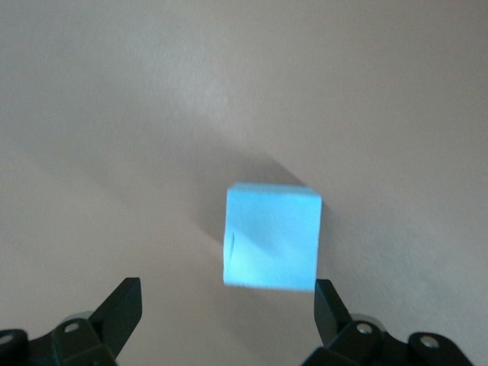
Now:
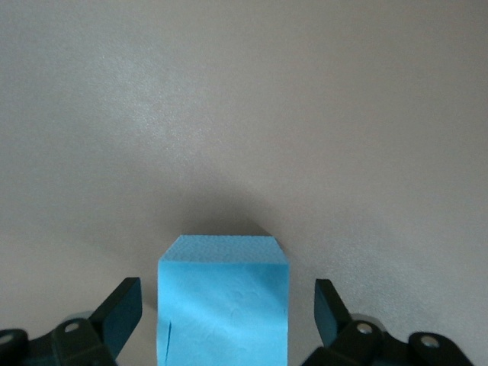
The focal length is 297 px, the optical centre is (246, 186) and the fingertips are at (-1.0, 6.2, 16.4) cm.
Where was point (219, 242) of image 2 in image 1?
[268, 187]
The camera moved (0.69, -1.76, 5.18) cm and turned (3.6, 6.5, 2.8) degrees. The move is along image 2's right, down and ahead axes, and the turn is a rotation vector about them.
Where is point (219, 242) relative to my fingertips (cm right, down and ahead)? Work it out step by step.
In image 1: (268, 187)
Lens distortion: small
Without the rotation = (268, 187) rotated by (-3.6, -6.5, -2.8) degrees = (235, 205)
Shift in y = 205 - 242 = -37 px
Pixels from centre = 205 - 186 = 19 px
Depth = (focal length · move down - pixels from centre · move ahead) / shift = (297 · (-1.76) - 19 · 5.18) / (-37) = (-522.72 - 98.42) / (-37) = -621.14 / (-37) = 16.8 cm
Right of the camera = (x - centre x) · depth / focal length = (219 - 246) · 16.8 / 297 = -1.5 cm
Down from the camera = (y - centre y) · depth / focal length = (242 - 186) · 16.8 / 297 = 3.2 cm
From the fingertips = (right, down, depth) - fingertips = (-1.5, 3.2, 16.8) - (-1.0, 6.2, 16.4) = (-0.5, -3.0, 0.4) cm
Between the fingers? no
